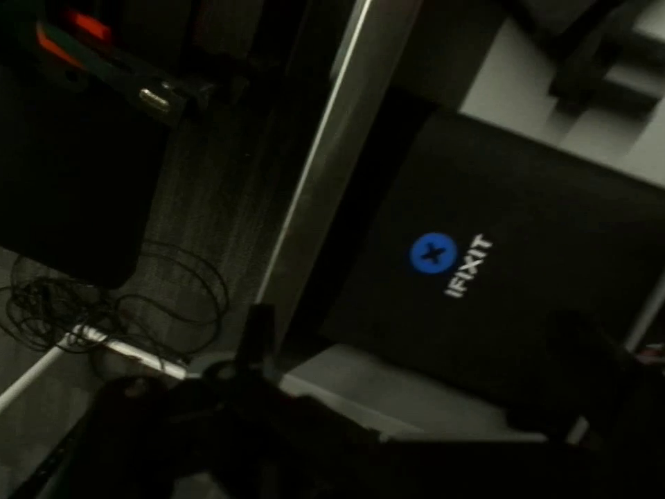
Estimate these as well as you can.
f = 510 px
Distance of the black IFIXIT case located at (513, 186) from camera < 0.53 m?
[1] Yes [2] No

[1] Yes

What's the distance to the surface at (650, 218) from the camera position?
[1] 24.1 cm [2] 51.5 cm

[1] 24.1 cm

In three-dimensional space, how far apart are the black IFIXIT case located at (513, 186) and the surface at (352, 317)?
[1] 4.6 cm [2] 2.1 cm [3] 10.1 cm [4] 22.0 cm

[3] 10.1 cm

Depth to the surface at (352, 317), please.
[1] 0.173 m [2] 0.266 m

[2] 0.266 m

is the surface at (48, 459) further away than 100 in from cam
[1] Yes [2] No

[2] No

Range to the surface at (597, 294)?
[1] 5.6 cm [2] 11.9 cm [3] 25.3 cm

[3] 25.3 cm

